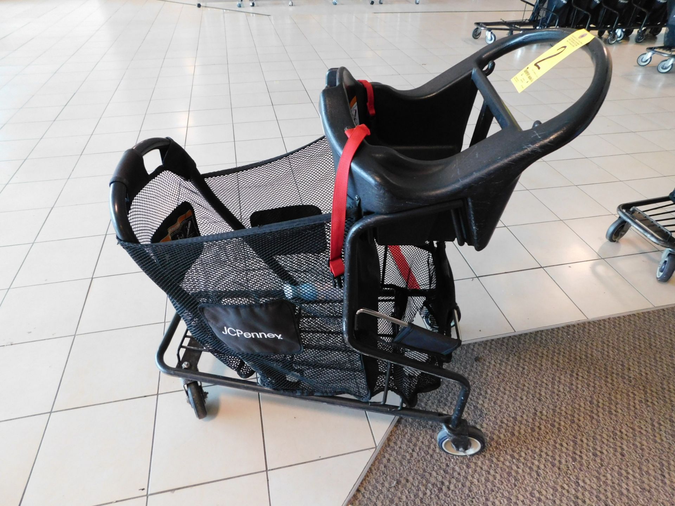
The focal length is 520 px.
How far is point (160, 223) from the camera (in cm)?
114.9
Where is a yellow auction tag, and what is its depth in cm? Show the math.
Location: (551, 59)
Edges: (514, 85), (589, 32)
Span in the image = sqrt((589 - 514)^2 + (85 - 32)^2) = 92 px
Real span: about 15.5 cm
Distance from the camera = focal length * real span / span in the image = 520 * 15.5 / 92 = 87.6 cm
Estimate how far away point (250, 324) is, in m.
1.088
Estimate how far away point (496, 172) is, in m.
0.791
